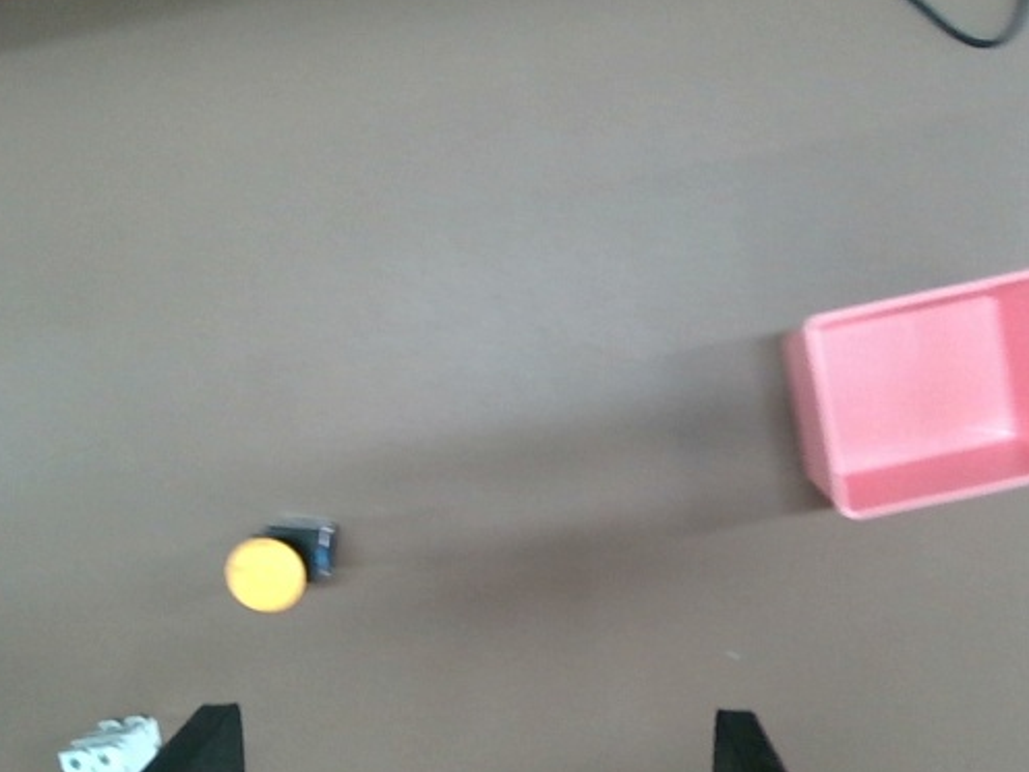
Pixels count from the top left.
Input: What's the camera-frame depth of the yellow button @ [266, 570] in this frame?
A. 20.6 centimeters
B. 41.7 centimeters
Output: B
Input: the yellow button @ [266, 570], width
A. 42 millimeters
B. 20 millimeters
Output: A
